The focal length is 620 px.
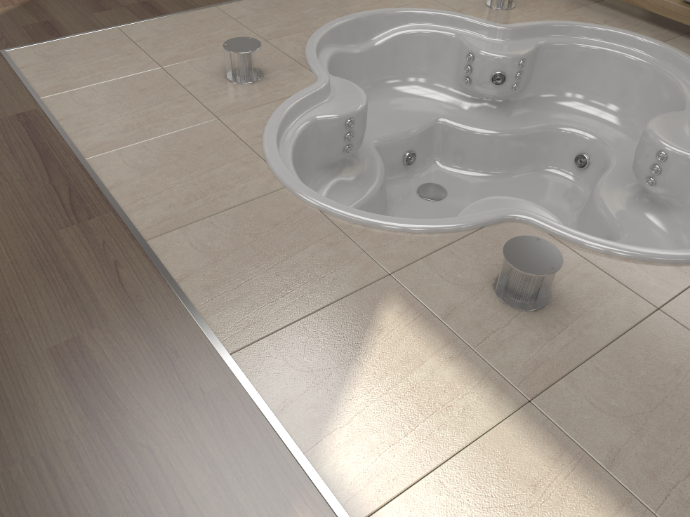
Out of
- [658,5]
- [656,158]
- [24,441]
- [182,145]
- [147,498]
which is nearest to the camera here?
[147,498]

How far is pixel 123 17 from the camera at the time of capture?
9.67 ft

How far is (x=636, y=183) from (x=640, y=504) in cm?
180

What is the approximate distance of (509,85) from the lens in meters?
2.99

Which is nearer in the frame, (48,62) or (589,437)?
(589,437)

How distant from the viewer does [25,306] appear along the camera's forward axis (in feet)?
5.16

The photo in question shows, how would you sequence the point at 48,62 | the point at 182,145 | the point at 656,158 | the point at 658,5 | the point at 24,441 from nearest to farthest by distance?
1. the point at 24,441
2. the point at 182,145
3. the point at 656,158
4. the point at 48,62
5. the point at 658,5

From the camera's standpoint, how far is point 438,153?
3220 mm

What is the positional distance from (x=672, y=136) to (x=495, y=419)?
1.60 meters

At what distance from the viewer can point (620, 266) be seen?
1.75 meters

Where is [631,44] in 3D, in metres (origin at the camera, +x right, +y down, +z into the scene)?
(1.36, -1.02, 2.95)

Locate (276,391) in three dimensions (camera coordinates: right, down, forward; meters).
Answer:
(-0.15, 0.30, 1.40)

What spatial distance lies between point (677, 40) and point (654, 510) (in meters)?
2.49

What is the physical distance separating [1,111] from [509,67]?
2.16m

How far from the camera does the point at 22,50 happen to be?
2.66 metres

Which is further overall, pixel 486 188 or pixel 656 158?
pixel 486 188

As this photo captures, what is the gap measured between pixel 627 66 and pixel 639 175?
0.75 m

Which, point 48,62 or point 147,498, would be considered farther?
point 48,62

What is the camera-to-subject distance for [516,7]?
320 centimetres

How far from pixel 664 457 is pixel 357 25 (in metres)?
2.39

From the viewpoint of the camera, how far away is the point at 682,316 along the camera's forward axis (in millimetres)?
1610

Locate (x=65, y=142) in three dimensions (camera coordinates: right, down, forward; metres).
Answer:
(-0.96, -0.40, 2.13)

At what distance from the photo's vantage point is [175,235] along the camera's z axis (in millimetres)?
1790
